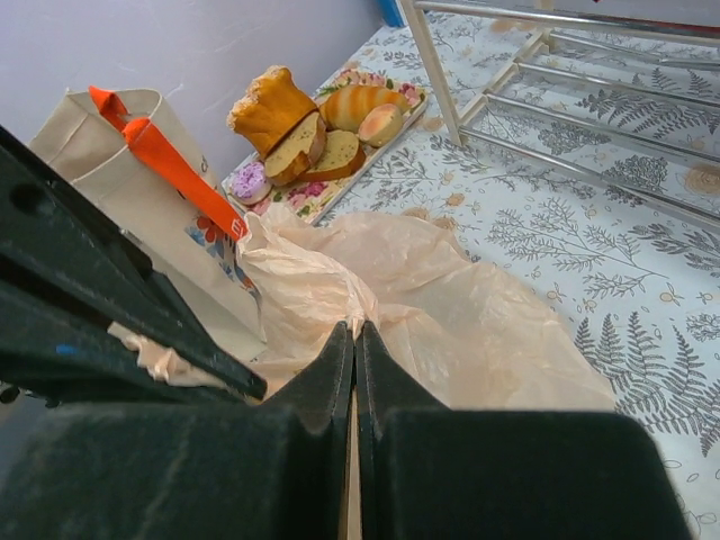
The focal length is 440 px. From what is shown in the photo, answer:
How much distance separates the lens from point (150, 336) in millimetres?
116

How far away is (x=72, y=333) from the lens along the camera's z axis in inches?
4.36

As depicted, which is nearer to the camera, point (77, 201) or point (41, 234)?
point (41, 234)

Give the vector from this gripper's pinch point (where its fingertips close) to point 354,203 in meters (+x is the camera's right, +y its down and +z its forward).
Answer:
(-0.006, -0.114, 0.436)

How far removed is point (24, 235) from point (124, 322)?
0.033 metres

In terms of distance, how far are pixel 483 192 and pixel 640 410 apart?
26.9 centimetres

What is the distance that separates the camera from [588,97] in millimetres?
501

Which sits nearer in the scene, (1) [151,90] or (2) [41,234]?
(2) [41,234]

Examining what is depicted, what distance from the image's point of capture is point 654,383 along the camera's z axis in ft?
1.099

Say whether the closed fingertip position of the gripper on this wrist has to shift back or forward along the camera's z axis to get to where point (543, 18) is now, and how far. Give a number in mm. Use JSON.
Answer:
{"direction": "forward", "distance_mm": 172}

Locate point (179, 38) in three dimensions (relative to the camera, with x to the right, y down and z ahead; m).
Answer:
(-0.274, -0.358, 0.662)

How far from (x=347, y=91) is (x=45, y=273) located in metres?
0.587

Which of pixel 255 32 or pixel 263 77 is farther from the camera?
pixel 255 32

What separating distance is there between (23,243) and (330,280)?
104 millimetres

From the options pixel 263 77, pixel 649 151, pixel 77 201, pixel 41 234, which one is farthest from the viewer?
pixel 263 77

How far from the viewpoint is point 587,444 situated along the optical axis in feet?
0.106

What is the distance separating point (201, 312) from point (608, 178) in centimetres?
43.9

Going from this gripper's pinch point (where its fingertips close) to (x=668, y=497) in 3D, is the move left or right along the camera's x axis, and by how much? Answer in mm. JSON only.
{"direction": "right", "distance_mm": 23}

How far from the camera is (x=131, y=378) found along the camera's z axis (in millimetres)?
113

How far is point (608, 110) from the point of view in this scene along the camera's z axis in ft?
1.576

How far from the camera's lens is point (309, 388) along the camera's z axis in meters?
0.088

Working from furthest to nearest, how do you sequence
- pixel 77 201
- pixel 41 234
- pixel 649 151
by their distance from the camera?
1. pixel 649 151
2. pixel 77 201
3. pixel 41 234

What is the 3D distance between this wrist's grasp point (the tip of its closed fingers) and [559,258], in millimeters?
333

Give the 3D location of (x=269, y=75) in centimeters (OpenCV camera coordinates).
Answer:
(-12.7, -27.8, 61.5)

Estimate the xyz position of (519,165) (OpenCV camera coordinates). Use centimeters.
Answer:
(17.9, -12.3, 49.7)

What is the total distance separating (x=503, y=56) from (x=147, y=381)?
64.2 cm

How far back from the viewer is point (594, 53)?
0.531 m
